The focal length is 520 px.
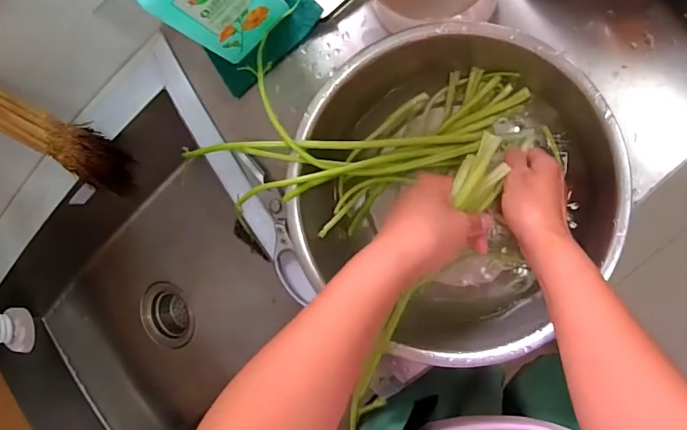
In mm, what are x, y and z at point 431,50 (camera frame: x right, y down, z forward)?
(86, -166, 499)

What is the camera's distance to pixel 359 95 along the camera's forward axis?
53.5cm

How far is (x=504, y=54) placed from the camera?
46.5 cm

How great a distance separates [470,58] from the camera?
1.561 feet

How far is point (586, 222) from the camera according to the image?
436 mm

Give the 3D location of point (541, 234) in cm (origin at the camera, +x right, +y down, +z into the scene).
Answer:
(15.5, 1.7, 38.5)

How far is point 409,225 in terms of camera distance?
367 millimetres

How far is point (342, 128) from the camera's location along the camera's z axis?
21.31 inches

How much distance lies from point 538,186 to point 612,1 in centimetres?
25.6

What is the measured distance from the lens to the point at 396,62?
0.51 meters

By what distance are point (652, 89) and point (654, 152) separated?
6.8 cm

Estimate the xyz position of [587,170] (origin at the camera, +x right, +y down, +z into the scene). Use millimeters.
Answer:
(223, -39, 436)

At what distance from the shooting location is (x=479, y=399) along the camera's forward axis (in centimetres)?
59.7

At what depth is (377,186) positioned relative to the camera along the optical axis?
505 mm

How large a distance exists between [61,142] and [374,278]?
0.42m
